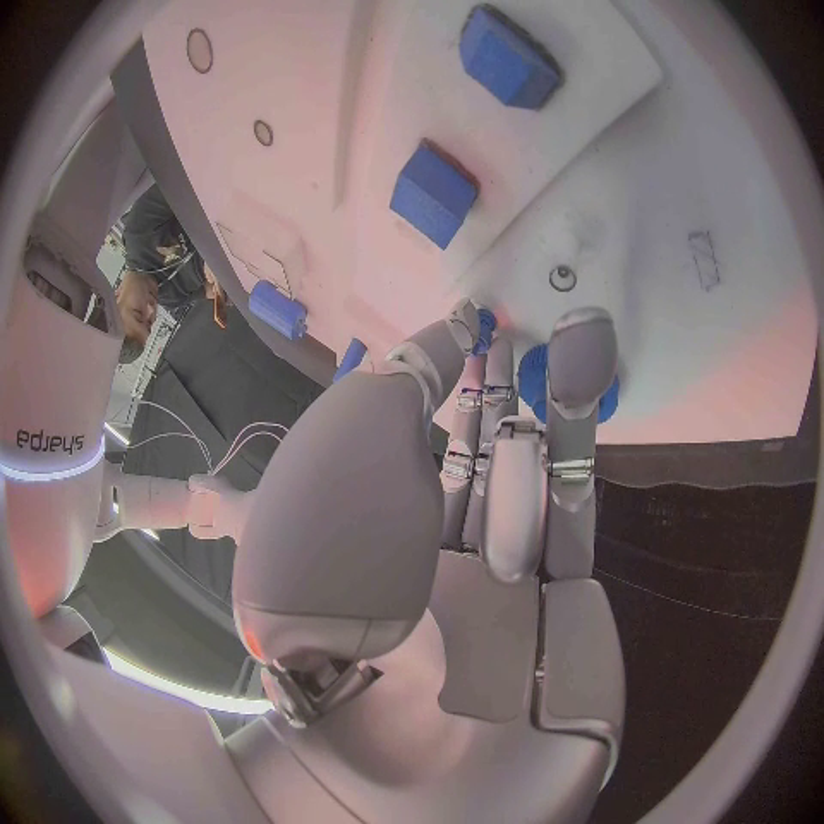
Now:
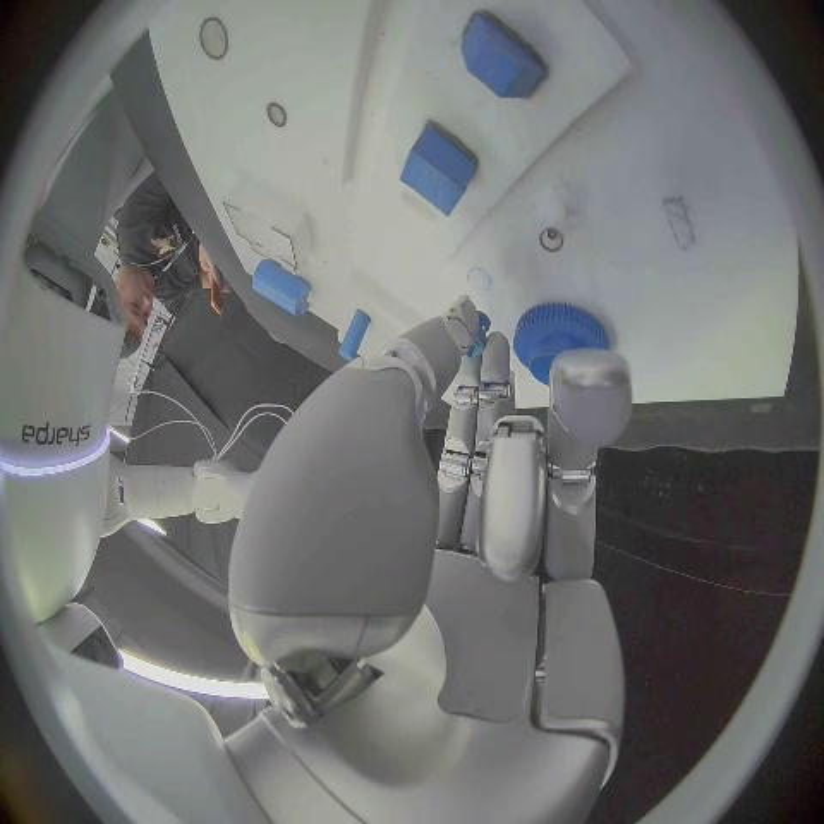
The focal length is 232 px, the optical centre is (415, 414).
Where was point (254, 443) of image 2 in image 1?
[253, 458]
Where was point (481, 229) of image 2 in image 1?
[483, 262]
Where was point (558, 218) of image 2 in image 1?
[571, 254]
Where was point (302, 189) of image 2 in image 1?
[294, 213]
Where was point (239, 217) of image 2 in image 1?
[232, 238]
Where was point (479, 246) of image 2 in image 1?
[481, 281]
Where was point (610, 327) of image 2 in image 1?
[621, 368]
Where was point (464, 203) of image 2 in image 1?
[463, 234]
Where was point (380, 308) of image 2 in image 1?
[376, 338]
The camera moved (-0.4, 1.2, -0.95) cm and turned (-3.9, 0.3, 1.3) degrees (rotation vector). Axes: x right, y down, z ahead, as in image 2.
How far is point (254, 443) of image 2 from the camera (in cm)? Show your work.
Match in image 1: (253, 458)
Lens distortion: too large to triangulate
Depth ≈ 121.6 cm
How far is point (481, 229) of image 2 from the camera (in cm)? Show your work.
Match in image 1: (483, 262)
Lens distortion: too large to triangulate
Depth ≈ 9.3 cm
